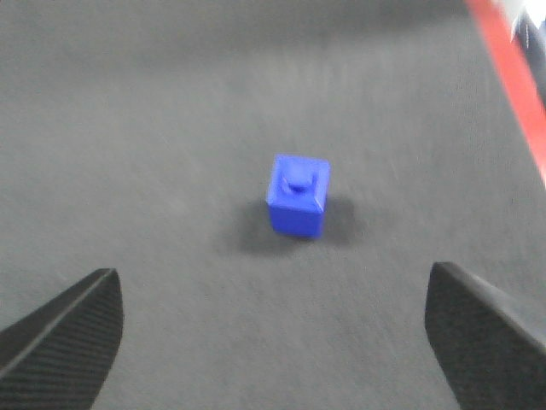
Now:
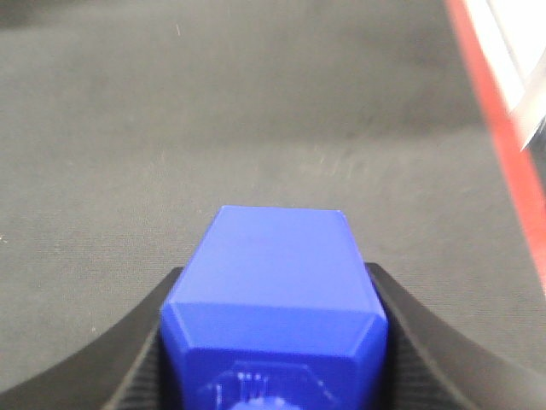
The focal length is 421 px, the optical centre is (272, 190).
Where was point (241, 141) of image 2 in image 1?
[202, 55]
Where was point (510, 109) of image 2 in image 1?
out of view
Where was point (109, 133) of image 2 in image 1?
[48, 61]
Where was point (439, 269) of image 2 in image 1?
[429, 173]
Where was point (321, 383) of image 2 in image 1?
moved
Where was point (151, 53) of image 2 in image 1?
out of view
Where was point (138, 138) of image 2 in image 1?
[83, 64]
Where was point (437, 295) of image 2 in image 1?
[428, 200]
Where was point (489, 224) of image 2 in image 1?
[479, 119]
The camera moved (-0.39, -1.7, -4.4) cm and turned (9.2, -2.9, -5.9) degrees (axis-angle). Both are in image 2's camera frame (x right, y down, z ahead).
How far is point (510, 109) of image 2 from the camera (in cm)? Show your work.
Match in image 1: out of view, so can't triangulate
Estimated depth ≈ 58.0 cm
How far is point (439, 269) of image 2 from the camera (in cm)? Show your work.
Match in image 1: (429, 173)
Lens distortion: small
With the camera's turn undone = (429, 173) rotated by (-9.2, 2.9, 5.9) degrees = (453, 259)
Parallax in x = 453 - 439 = 14 px
Pixels from centre = 453 - 272 = 181 px
Depth = (focal length · move right - pixels from centre · move ahead) / parallax = (421 · (-0.39) - 181 · (-4.4)) / 14 = (-164.19 - (-796.4)) / 14 = 632.21 / 14 = 45.2 cm
